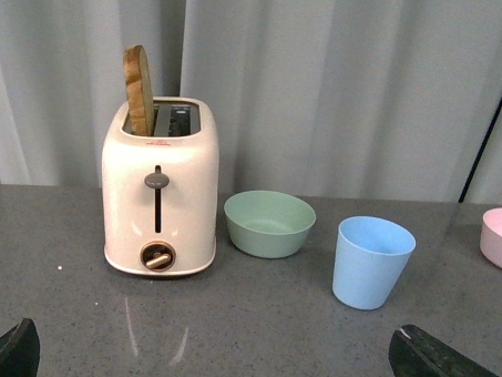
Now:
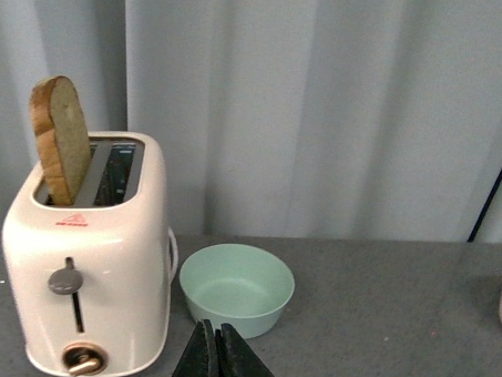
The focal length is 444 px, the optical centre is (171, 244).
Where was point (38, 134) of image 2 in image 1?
[128, 83]
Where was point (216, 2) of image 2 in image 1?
out of view
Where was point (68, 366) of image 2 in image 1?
[144, 262]
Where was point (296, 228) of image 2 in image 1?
[313, 189]
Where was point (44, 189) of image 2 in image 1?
[129, 127]
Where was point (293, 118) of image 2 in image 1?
[313, 90]
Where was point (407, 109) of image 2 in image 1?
[405, 85]
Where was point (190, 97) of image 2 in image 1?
[230, 73]
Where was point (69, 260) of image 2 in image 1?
[158, 167]
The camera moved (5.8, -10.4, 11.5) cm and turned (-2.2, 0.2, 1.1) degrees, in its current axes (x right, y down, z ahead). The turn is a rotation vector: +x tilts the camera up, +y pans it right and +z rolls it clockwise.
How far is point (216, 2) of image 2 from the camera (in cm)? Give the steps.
Same point in image 1: out of view, so can't triangulate
Depth ≈ 46.6 cm
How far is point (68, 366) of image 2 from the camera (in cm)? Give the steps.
Same point in image 1: (144, 262)
Lens distortion: small
Corrected for the turn = (144, 262) rotated by (2.2, -0.2, -1.1) degrees = (143, 245)
Disparity in y = 245 - 366 = -121 px
Pixels from centre = 245 - 244 = 1 px
Depth = (focal length · move down - pixels from centre · move ahead) / disparity = (444 · (-10.4) - 1 · 11.5) / (-121) = (-4617.6 - 11.5) / (-121) = -4629.1 / (-121) = 38.3 cm
